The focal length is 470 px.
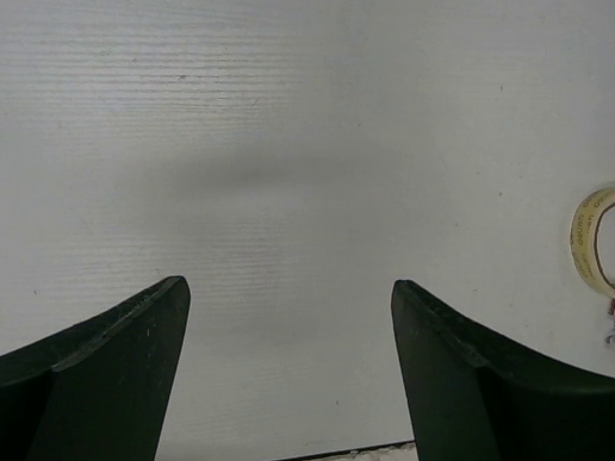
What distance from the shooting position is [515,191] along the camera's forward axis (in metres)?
0.335

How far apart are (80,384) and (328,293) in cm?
24.5

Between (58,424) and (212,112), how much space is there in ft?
0.755

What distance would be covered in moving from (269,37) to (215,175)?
89 millimetres

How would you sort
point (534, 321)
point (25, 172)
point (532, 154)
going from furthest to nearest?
point (534, 321) → point (532, 154) → point (25, 172)

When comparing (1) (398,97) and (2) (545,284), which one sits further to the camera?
(2) (545,284)

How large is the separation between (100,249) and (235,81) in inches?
5.10

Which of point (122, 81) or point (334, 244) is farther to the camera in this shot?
point (334, 244)

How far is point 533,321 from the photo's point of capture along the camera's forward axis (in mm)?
363

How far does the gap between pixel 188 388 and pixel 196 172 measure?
14.5cm

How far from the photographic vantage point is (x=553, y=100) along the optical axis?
0.328 metres

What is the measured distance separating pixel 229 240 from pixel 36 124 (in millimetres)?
127

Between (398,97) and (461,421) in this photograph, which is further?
(398,97)

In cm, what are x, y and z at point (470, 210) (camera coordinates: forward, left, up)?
(33.0, -11.5, 1.4)

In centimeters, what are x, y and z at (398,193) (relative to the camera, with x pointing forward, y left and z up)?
(31.6, -6.2, 2.5)

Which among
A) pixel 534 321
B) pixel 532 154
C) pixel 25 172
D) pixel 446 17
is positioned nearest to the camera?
pixel 25 172

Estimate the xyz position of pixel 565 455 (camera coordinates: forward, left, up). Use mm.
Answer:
(55, -31, -27)

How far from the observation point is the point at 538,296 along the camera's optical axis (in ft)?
1.177

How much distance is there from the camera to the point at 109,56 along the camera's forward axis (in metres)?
0.261

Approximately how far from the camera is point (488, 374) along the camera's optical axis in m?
0.075

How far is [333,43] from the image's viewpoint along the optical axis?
28.6 cm

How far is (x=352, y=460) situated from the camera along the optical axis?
1.150ft

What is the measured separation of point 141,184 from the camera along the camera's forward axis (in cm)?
27.8
